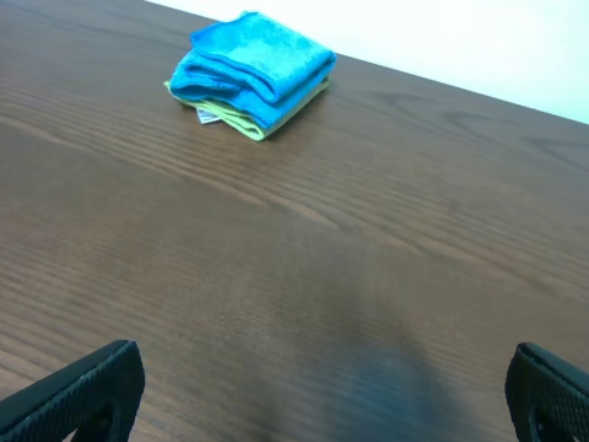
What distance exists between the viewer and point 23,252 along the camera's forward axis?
10.63 inches

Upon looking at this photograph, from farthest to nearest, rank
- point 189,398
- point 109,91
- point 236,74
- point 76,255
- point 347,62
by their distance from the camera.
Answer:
point 347,62
point 109,91
point 236,74
point 76,255
point 189,398

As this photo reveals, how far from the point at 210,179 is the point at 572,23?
493mm

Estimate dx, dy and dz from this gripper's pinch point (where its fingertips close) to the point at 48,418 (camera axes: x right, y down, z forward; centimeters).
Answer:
(-4.6, -0.2, -2.7)

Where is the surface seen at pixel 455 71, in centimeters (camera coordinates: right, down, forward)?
(23.2, -21.4, 55.5)

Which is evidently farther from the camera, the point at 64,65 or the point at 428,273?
the point at 64,65

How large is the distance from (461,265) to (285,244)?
0.466 ft

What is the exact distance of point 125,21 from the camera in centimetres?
55.0

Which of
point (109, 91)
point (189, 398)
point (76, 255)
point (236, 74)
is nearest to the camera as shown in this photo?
point (189, 398)

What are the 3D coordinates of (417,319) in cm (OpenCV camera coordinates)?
(8.5, 6.8, 26.9)

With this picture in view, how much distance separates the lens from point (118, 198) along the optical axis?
315 millimetres

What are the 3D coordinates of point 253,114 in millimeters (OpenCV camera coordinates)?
(-36, -96, 364)

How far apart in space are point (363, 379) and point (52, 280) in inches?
7.94

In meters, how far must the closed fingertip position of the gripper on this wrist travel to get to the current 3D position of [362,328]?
0.173

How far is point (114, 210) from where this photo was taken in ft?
1.001

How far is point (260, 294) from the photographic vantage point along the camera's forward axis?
10.59 inches

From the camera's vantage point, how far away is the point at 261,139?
0.394 metres

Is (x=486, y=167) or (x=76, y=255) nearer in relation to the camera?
(x=76, y=255)

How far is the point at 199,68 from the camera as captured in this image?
1.158 ft

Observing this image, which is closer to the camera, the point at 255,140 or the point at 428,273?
the point at 428,273

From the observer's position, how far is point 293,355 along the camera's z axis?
0.790 feet

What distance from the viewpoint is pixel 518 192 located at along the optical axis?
39.1cm

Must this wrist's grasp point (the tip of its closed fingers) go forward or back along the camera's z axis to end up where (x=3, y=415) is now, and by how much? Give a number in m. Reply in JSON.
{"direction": "back", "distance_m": 0.032}

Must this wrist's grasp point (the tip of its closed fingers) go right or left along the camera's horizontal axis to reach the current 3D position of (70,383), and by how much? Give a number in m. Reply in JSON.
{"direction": "left", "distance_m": 0.046}

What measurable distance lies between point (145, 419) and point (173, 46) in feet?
1.490

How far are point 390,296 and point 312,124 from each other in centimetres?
22.2

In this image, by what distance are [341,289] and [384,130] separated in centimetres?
22.8
